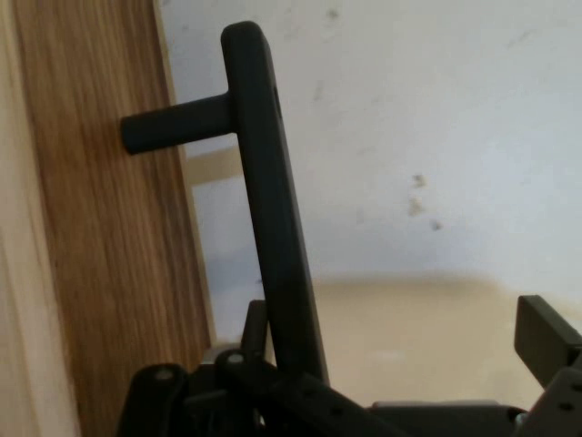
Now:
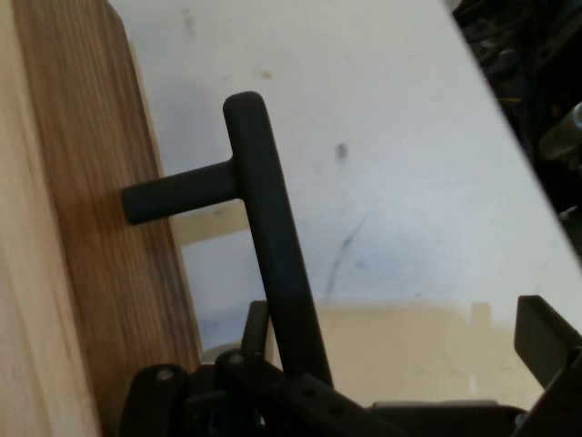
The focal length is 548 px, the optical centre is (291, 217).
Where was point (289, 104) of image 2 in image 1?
out of view
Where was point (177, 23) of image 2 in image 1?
out of view
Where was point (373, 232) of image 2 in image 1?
out of view
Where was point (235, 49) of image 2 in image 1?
out of view
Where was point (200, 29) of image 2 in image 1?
out of view
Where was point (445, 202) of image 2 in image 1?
out of view
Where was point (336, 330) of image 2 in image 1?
out of view
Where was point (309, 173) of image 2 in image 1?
out of view
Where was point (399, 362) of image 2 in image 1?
out of view
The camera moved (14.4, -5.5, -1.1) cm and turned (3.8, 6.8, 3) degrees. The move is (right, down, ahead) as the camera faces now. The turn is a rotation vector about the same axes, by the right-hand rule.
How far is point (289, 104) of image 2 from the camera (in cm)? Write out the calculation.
In image 1: out of view, so can't triangulate
Depth by eye ≈ 25.4 cm
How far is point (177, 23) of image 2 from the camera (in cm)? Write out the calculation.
In image 1: out of view, so can't triangulate
Depth by eye ≈ 26.2 cm
